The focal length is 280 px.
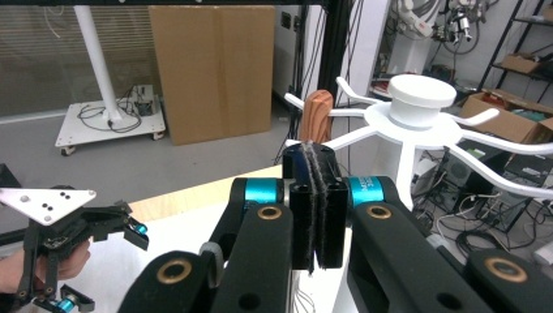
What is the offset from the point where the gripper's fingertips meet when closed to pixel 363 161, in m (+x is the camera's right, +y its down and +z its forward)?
(0.605, 0.022, 1.888)

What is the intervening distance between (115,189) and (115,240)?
120.1 centimetres

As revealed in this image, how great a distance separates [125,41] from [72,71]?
1.594 ft

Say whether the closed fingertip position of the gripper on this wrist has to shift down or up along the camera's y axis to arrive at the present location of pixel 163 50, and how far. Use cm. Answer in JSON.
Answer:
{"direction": "up", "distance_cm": 63.0}

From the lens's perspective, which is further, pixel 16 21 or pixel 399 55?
pixel 399 55

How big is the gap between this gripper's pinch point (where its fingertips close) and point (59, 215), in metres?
0.337

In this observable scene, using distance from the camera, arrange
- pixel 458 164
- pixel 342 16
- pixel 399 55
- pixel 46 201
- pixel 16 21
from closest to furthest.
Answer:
pixel 46 201 → pixel 342 16 → pixel 458 164 → pixel 16 21 → pixel 399 55

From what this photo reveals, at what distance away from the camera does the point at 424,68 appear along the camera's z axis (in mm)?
3012

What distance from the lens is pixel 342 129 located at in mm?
2393

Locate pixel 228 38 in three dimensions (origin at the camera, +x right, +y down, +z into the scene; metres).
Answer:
(-0.292, -0.730, 1.741)

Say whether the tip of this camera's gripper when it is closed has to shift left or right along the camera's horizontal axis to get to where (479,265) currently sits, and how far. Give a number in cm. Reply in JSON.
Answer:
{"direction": "right", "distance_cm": 3.0}

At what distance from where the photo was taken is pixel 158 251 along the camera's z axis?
543 millimetres

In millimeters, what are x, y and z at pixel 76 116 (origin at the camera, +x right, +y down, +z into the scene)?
(-1494, -299, 2097)

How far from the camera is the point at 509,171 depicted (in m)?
1.346

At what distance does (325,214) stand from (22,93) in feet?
9.289

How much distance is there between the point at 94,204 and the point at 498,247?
208.4 cm

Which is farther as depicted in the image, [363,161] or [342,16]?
[363,161]

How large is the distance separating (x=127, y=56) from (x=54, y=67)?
1.715 feet

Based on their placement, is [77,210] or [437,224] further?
[437,224]

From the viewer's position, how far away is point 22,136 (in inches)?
78.73

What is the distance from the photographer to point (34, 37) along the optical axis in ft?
6.456

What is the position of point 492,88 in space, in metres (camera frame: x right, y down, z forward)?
(2.017, -0.642, 2.619)

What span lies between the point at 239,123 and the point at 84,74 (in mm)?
1310

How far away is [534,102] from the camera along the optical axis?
237.4cm

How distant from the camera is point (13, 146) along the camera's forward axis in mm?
1899

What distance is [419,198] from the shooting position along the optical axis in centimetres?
160.3

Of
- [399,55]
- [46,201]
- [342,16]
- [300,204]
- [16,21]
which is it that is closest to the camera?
[300,204]
